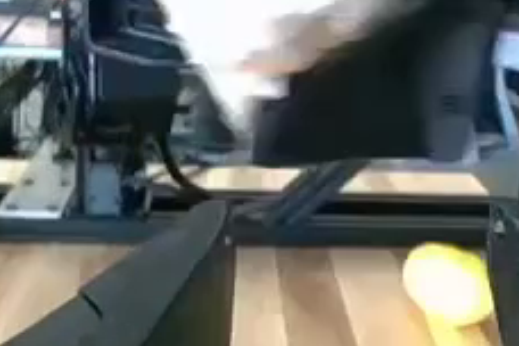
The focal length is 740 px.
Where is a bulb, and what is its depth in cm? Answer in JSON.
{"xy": [447, 283], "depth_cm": 47.6}
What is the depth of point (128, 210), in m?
0.58
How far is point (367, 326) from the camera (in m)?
0.48
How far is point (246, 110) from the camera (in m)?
0.14
